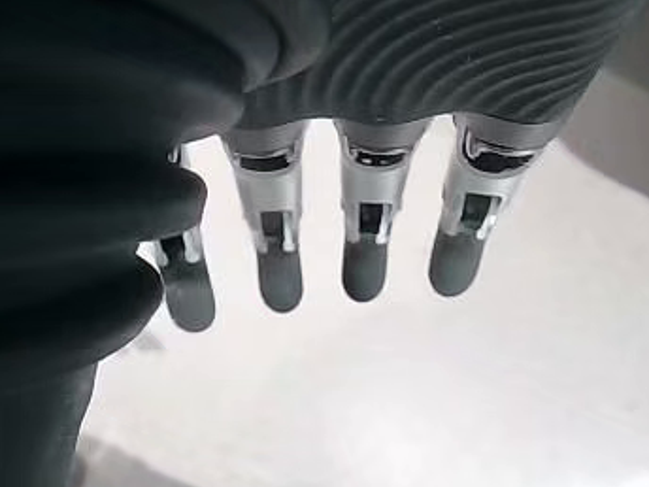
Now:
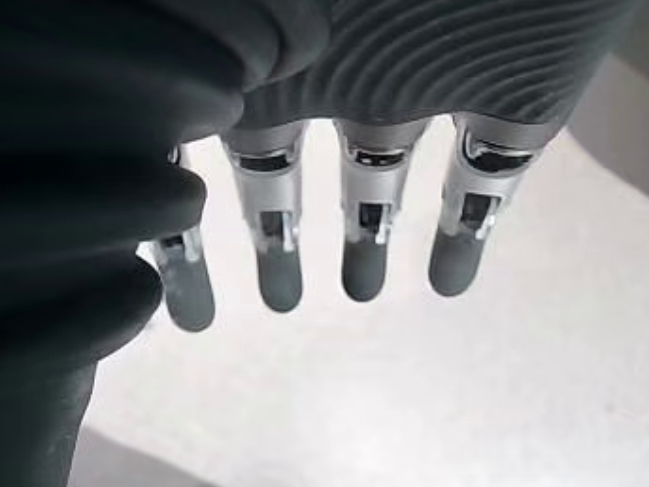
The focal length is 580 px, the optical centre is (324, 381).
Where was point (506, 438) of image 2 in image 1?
[532, 443]
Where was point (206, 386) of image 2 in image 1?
[240, 416]
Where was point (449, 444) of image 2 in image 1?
[477, 453]
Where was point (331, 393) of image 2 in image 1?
[359, 413]
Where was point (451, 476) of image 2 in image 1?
[482, 484]
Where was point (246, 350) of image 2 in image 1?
[275, 379]
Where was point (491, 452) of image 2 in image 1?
[518, 457]
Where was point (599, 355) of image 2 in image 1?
[614, 356]
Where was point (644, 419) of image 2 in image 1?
out of view
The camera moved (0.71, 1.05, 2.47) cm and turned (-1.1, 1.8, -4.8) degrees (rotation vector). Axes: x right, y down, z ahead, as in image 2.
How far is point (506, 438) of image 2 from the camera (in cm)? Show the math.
In image 1: (532, 443)
Lens distortion: small
Without the rotation = (532, 443) rotated by (1.1, -1.8, 4.8) degrees = (506, 447)
Disparity in y = 447 − 438 = 9 px, too small to triangulate
Estimated depth ≈ 50.1 cm
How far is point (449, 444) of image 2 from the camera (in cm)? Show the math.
In image 1: (477, 453)
Lens distortion: small
Without the rotation = (477, 453) rotated by (1.1, -1.8, 4.8) degrees = (451, 453)
Disparity in y = 453 − 444 = 9 px, too small to triangulate
Estimated depth ≈ 50.0 cm
